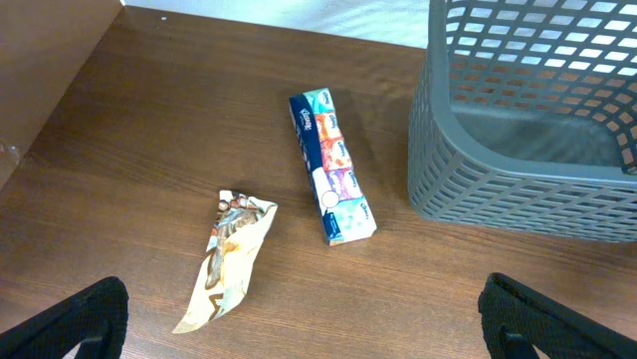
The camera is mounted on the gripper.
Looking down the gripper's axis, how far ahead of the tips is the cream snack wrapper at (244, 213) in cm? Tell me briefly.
I'd say 33.9 cm.
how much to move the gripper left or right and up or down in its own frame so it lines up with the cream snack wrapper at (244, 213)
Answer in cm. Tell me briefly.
Move 11.2 cm to the left and 18.4 cm down.
